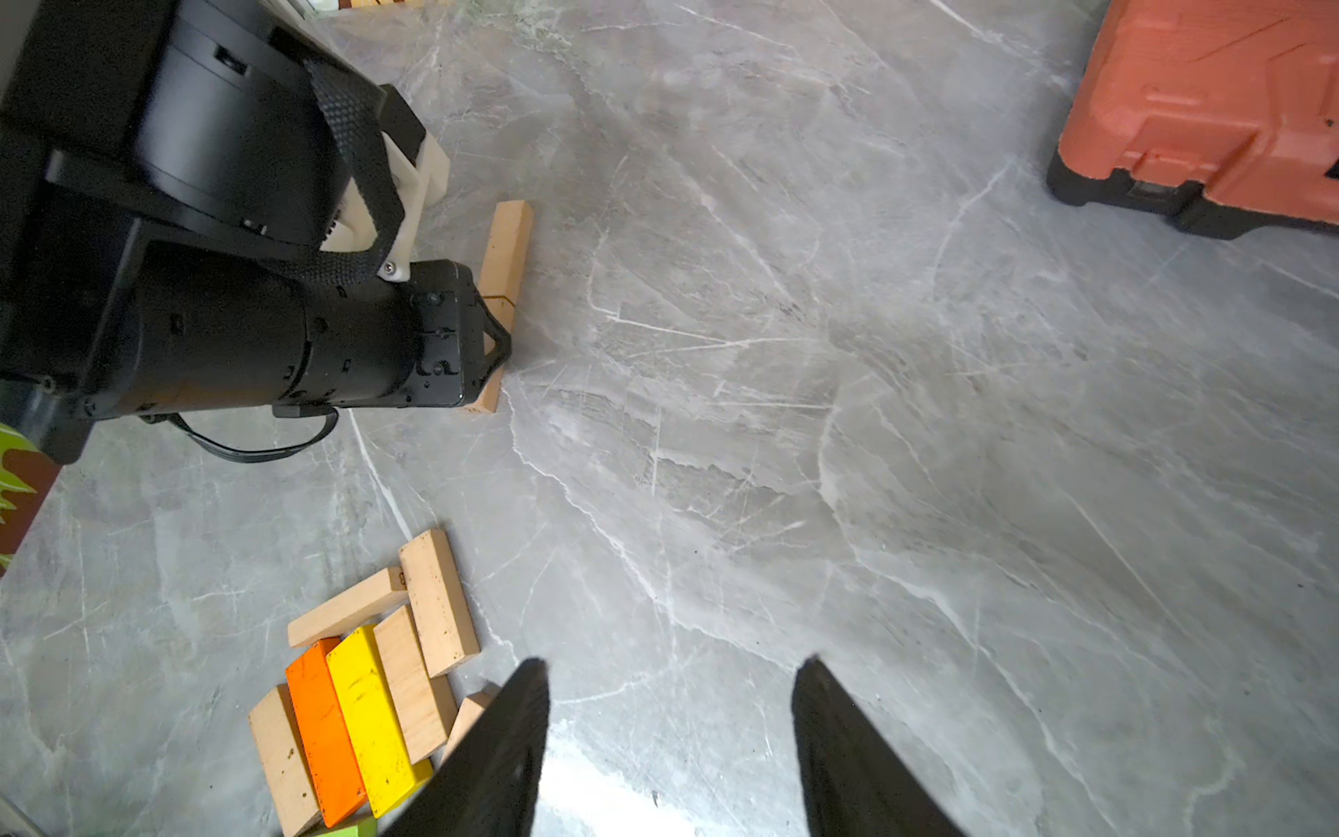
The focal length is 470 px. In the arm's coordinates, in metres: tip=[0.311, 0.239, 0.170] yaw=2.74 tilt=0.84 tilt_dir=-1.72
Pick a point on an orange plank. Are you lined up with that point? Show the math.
Orange plank: at (341, 794)
Spot straight below the gripper: (752, 633)
Error right in the image: about -0.228 m
Error up in the image: about -0.082 m
Image right, in the arm's axes = (cos(yaw), sin(yaw)) = (cos(2.74), sin(2.74)) = (-0.920, 0.391)
Image up, in the arm's axes = (-sin(yaw), cos(yaw)) = (-0.391, -0.920)
Move = error right * image right + error up * image up = -0.228 * (-0.920, 0.391) + (-0.082) * (-0.391, -0.920) = (0.242, -0.014) m
Target = tip + move = (0.311, 0.239) + (0.242, -0.014) = (0.553, 0.225) m
Distance to move = sqrt(0.242^2 + (-0.014)^2) = 0.242 m
Lined up (within 0.02 m)? 0.242 >= 0.02, so no
